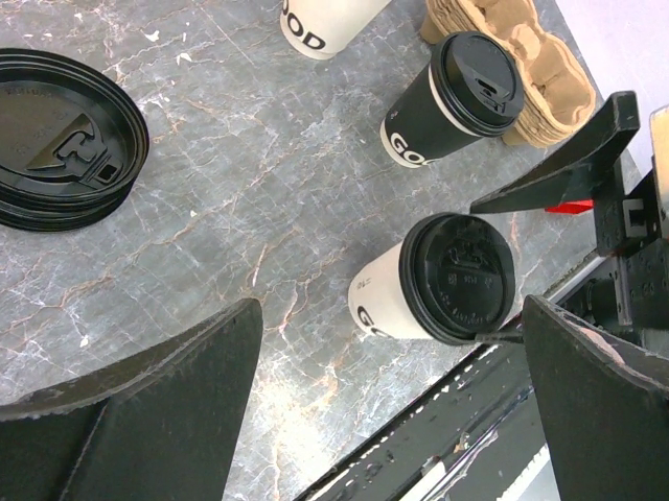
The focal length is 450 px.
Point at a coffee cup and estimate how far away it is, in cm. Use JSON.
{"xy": [433, 291], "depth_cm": 27.5}
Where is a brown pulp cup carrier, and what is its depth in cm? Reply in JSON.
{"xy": [559, 93], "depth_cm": 52.1}
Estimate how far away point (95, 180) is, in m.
0.259
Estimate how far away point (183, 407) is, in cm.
9.3
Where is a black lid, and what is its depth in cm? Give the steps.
Position in the image: (464, 266)
Edge pixels: (454, 214), (472, 339)
Span in pixels = sqrt((472 - 454)**2 + (339 - 214)**2) = 126 px
Real span ~ 8.1 cm
Distance from the camera = focal length * real span / span in pixels = 450 * 8.1 / 126 = 28.9 cm
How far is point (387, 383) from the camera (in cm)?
37.5
